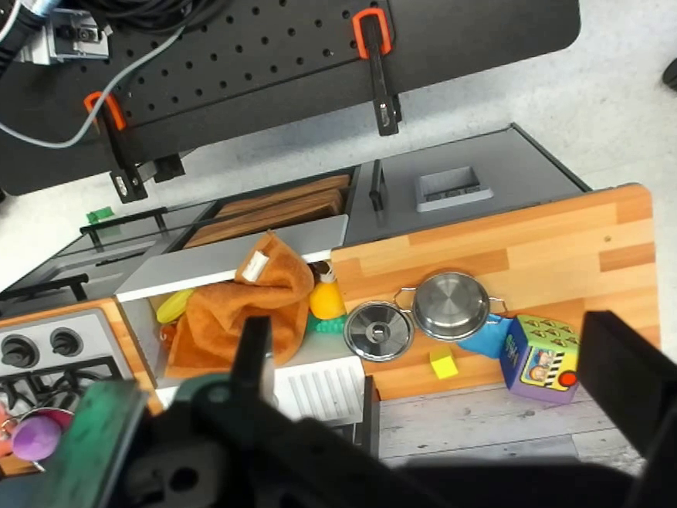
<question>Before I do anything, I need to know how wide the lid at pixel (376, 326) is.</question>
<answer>8.6 centimetres</answer>
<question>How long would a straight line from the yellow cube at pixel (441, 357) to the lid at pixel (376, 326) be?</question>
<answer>9.9 centimetres</answer>
